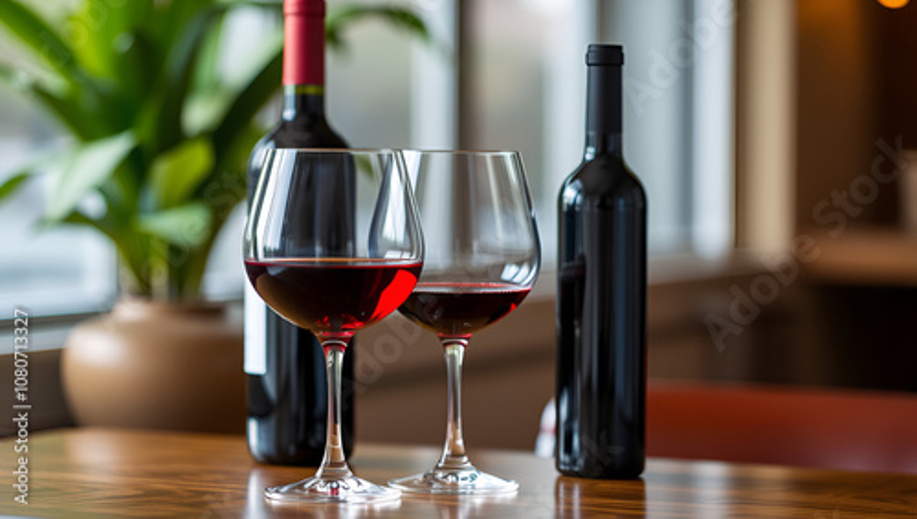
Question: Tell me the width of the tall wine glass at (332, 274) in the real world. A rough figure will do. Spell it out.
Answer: Ten centimetres.

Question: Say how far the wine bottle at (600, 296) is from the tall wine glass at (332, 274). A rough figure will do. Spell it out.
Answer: Twenty-one centimetres.

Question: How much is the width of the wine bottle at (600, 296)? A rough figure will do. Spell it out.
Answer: Six centimetres.

